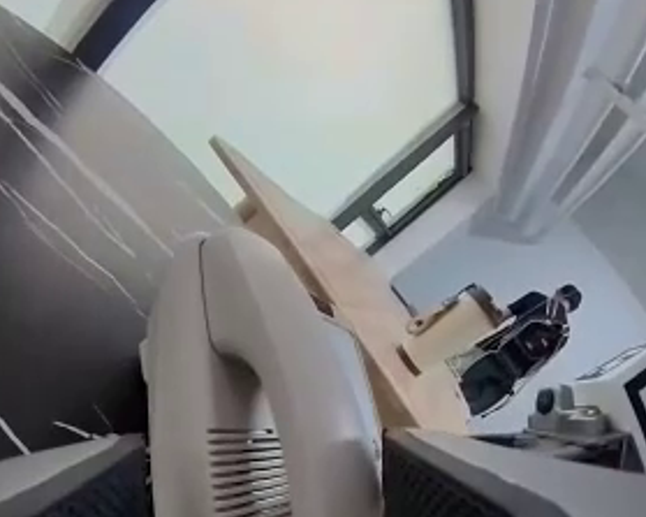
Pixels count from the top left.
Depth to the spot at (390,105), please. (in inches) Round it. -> 63 inches
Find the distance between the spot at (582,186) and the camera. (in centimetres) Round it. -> 194 centimetres
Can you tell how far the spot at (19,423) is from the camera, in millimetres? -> 88 millimetres
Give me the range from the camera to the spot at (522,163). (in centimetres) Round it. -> 245 centimetres
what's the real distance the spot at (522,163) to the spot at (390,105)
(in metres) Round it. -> 1.44 metres
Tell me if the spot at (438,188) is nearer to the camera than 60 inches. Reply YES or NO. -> NO
